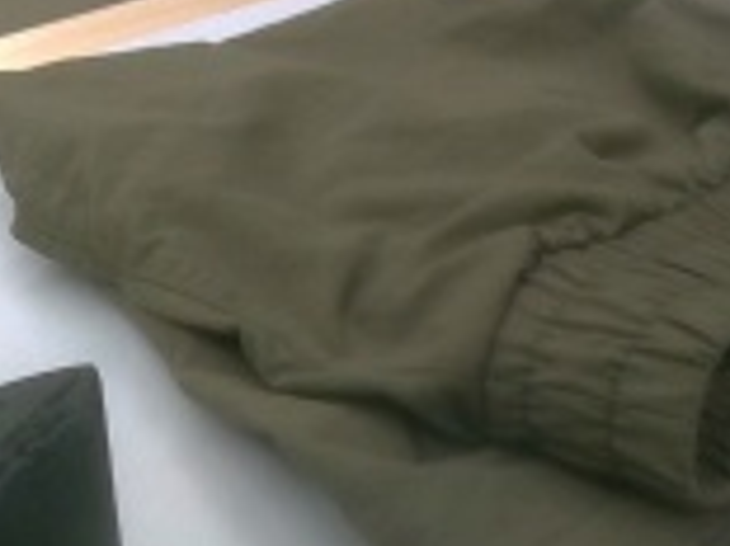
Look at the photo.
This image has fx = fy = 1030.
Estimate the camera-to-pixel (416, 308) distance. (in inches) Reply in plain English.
Seen from the camera, pixel (416, 308) lies at a depth of 8.7 in.
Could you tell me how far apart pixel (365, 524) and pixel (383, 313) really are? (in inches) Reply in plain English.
Taking depth into account, pixel (365, 524) and pixel (383, 313) are 2.3 in apart.
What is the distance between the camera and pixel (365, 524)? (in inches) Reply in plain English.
In this image, the depth of pixel (365, 524) is roughly 7.2 in.
